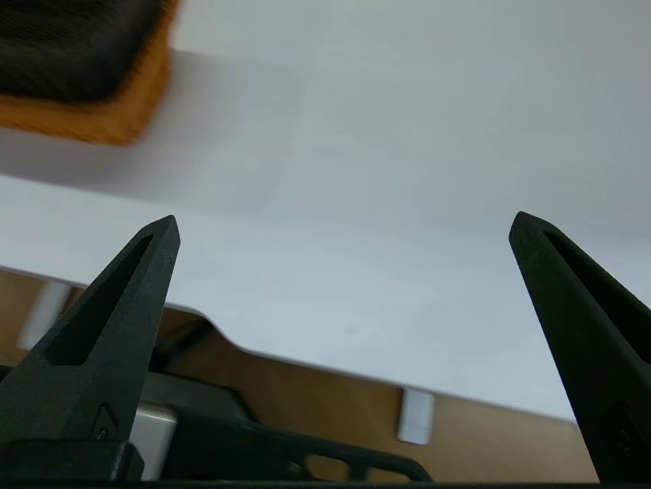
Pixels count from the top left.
<question>i need the depth for the spot at pixel column 319, row 20
(Unit: millimeters) Roughly is fine.</question>
<answer>approximately 567 mm</answer>
<question>For this image, is the camera closer to the spot at pixel column 491, row 169 or not, when compared with the spot at pixel column 357, row 45? (yes/no)</question>
<answer>yes</answer>
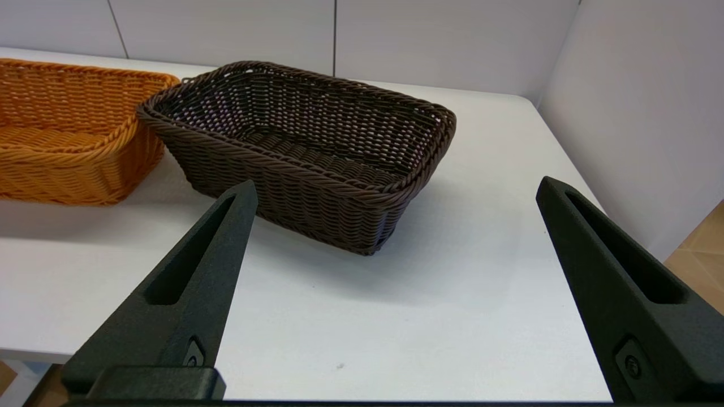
<question>i need the depth for the spot at pixel column 477, row 363
(Unit: millimeters) Roughly is fine.</question>
<answer>approximately 272 mm</answer>
<question>For this image, is the camera closer to the spot at pixel column 378, row 118 or not, when compared with the spot at pixel column 218, row 160? (yes/no)</question>
<answer>no</answer>
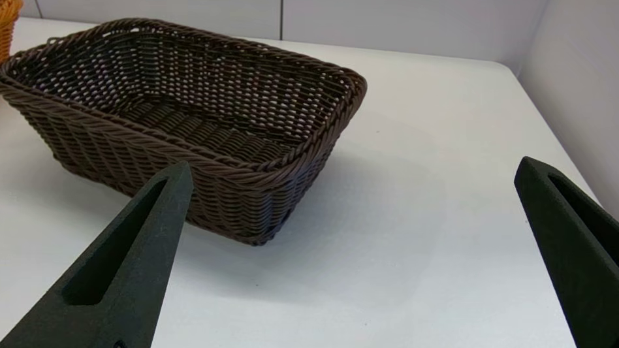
<question>i need the depth for the spot at pixel column 443, row 16
(Unit: millimeters) Roughly is fine.</question>
<answer>approximately 662 mm</answer>
<question>For this image, is the camera closer to the spot at pixel column 274, row 51 or not, when compared with the spot at pixel column 230, row 213? (yes/no)</question>
<answer>no</answer>
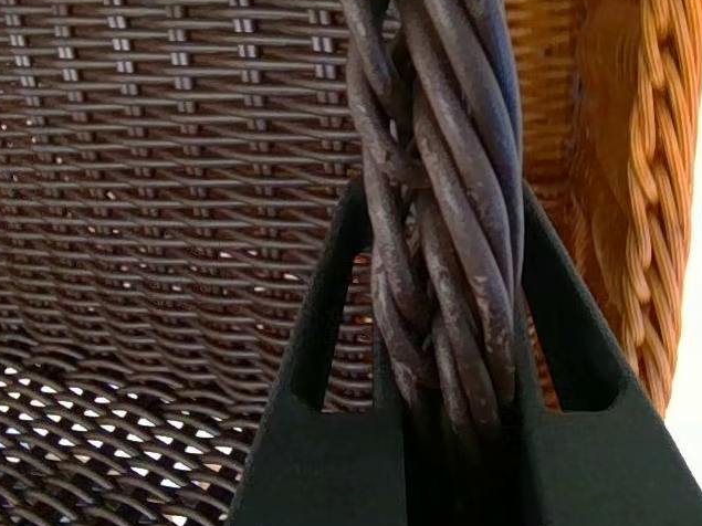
<question>i need the depth for the spot at pixel column 451, row 281
(Unit: millimeters) Roughly is fine.</question>
<answer>approximately 86 mm</answer>
<question>For this image, is the camera closer to the spot at pixel column 659, row 136 or not, when compared with the spot at pixel column 280, row 153? (yes/no)</question>
<answer>yes</answer>
